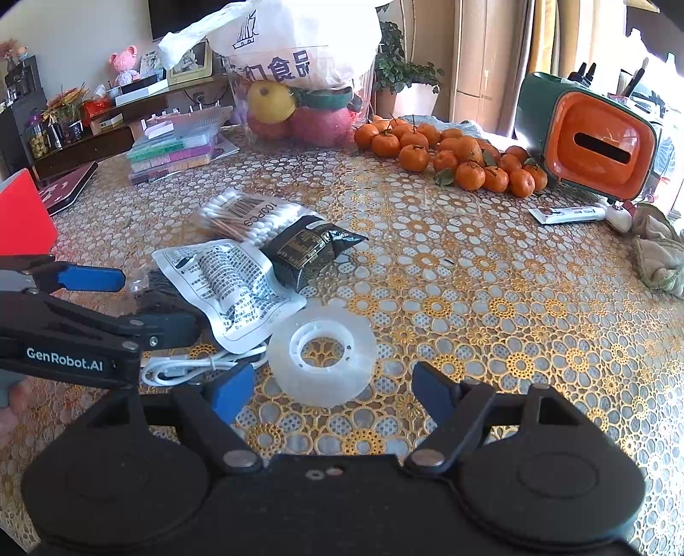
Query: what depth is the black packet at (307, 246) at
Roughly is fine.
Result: I'd estimate 0.21 metres.
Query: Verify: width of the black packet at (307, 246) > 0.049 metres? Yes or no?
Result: No
